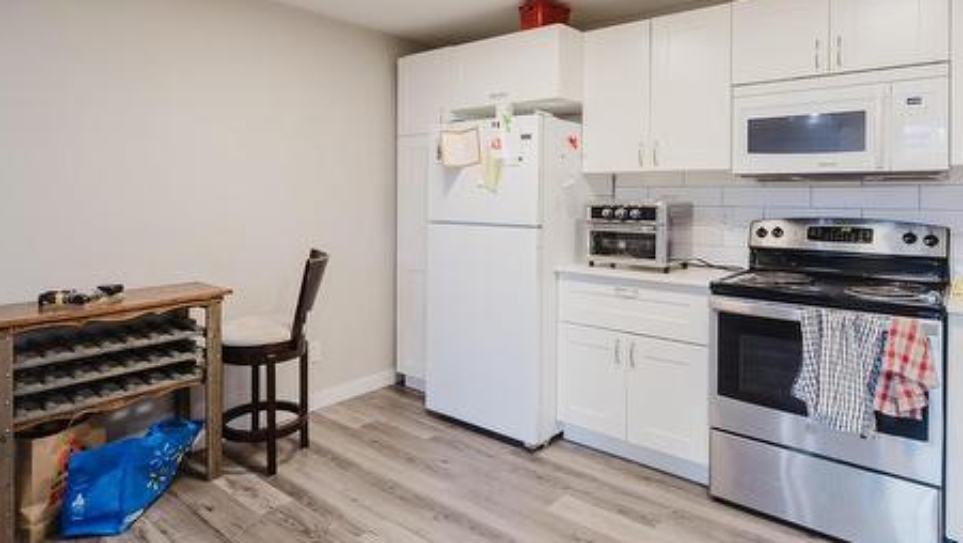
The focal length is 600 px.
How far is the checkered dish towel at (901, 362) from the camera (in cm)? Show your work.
Edge pixels: (917, 320), (898, 418)
Real size ≈ 33.2 cm
Size in pixels = √((917 - 898)² + (418 - 320)²) = 100 px
Depth = focal length · real size / size in pixels = 600 · 33.2 / 100 = 199.2 cm
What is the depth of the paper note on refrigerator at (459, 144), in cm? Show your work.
Edge pixels: (437, 147), (480, 147)
Real size ≈ 22.6 cm
Size in pixels = 480 - 437 = 43 px
Depth = focal length · real size / size in pixels = 600 · 22.6 / 43 = 315.3 cm
